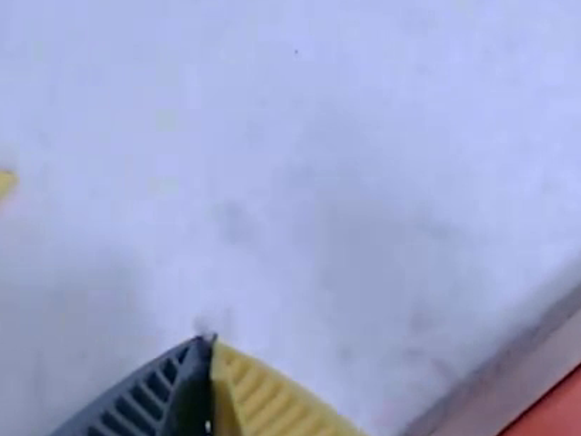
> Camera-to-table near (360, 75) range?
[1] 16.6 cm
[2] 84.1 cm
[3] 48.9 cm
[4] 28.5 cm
1
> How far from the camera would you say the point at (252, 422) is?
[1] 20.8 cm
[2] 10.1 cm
2
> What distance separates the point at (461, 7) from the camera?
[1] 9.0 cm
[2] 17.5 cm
2
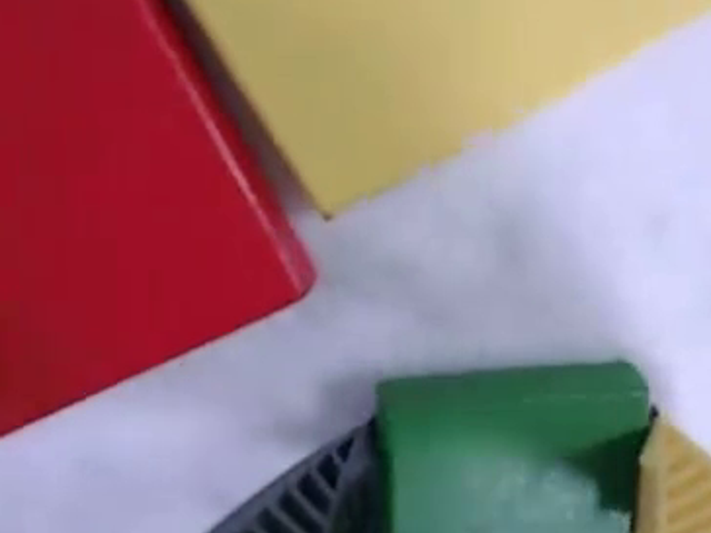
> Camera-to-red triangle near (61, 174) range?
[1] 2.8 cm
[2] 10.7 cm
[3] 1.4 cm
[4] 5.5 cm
2
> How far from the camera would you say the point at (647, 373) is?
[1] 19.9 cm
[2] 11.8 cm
2
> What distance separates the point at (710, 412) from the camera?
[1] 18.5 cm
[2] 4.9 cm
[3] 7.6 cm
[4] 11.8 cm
4
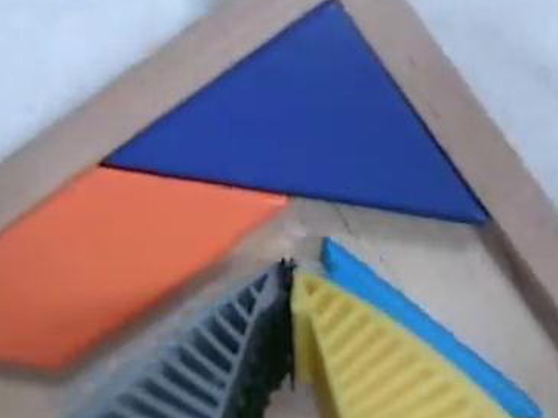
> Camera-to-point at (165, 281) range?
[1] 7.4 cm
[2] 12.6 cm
2
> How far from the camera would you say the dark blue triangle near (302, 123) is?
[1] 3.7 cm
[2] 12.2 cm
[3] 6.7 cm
2
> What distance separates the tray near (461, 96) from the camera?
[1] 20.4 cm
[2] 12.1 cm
2
